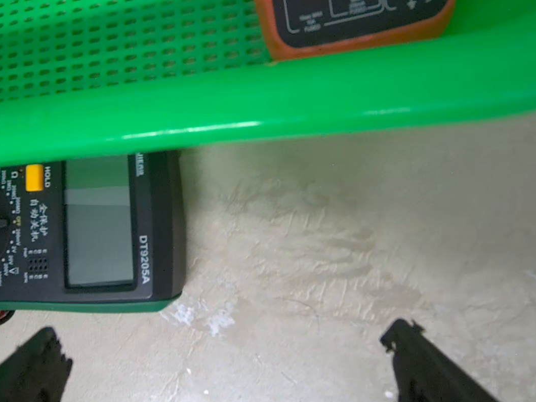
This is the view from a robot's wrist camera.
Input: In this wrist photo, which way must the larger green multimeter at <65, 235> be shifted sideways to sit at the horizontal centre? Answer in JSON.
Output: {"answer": "right"}
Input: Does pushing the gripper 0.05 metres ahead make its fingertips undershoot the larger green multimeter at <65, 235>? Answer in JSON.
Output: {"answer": true}
